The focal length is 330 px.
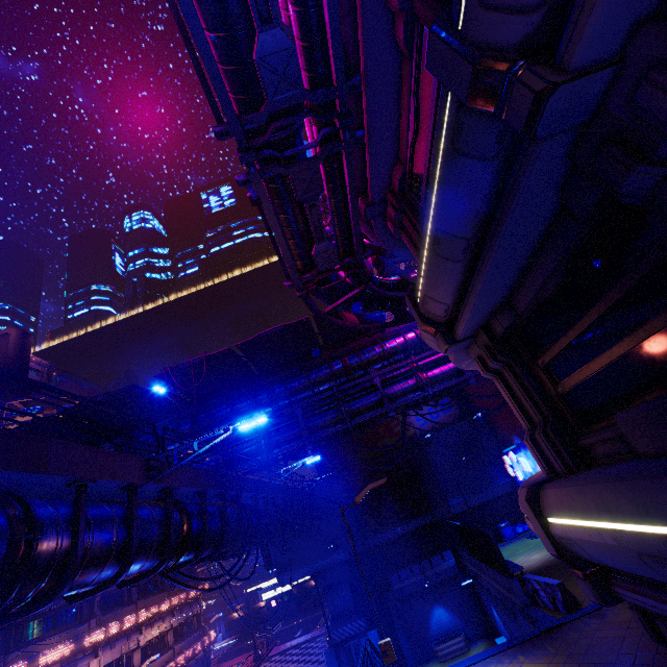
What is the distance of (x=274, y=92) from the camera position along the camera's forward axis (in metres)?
6.11

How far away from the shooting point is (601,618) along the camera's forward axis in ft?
35.4

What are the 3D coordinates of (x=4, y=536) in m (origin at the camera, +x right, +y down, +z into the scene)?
(-5.11, 3.15, 5.18)

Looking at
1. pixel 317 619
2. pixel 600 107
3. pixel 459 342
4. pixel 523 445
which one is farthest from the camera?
pixel 317 619

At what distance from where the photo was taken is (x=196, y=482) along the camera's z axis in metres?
10.6

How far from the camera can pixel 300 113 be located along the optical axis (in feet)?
21.9

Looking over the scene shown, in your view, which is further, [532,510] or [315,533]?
[315,533]

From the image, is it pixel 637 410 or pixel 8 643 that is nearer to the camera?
pixel 637 410

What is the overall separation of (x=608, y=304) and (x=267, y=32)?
656 centimetres

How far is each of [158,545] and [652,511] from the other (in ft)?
32.6

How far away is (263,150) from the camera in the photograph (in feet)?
24.2

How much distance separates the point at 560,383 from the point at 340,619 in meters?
27.9

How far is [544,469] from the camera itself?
634 centimetres

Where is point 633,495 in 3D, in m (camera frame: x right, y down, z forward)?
(3.18, 1.72, 3.54)

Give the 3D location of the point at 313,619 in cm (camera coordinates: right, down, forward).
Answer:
(-294, 4139, 4825)

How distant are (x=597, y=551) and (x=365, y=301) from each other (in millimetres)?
10966

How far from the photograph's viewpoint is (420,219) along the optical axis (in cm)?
852

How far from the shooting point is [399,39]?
6.11m

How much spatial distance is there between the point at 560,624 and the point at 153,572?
13.1 m

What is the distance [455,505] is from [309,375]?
1658 cm

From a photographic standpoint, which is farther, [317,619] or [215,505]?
[317,619]

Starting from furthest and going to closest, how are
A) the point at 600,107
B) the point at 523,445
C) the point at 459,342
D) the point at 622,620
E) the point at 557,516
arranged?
the point at 523,445, the point at 622,620, the point at 459,342, the point at 557,516, the point at 600,107

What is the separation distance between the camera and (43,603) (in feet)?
19.0
